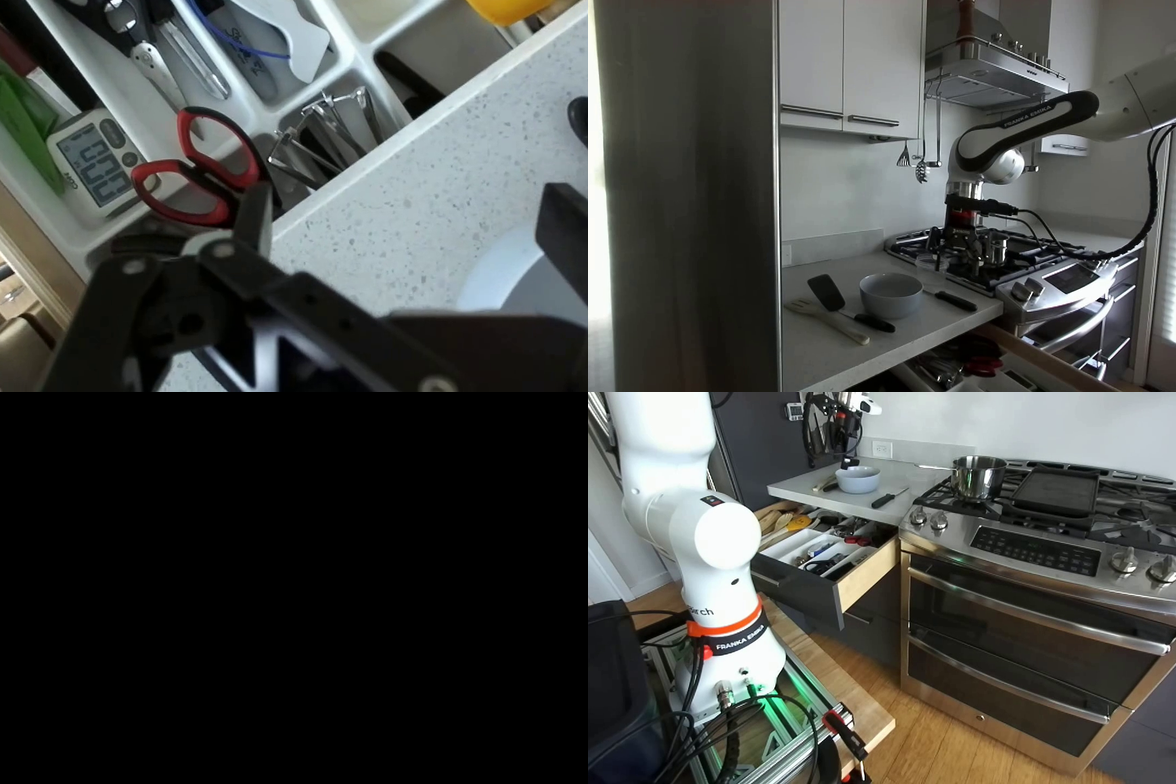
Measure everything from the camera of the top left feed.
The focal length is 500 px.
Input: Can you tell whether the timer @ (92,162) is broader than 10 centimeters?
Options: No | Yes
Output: No
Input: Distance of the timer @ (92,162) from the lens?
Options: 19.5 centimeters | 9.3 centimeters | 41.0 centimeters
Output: 41.0 centimeters
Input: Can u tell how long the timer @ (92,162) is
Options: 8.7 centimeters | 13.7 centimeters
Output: 8.7 centimeters
